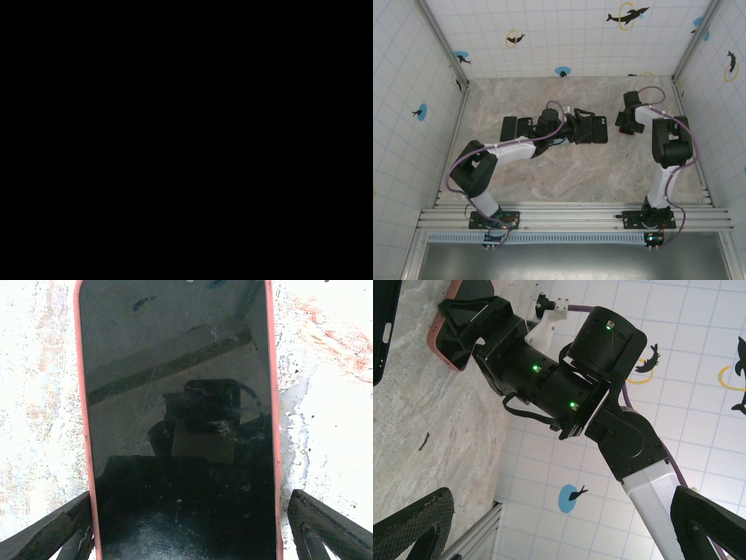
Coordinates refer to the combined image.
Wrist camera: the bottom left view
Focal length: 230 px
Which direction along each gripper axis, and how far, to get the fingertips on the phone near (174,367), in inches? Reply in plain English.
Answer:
That's 0.3 inches left, 2.1 inches up and 0.5 inches forward.
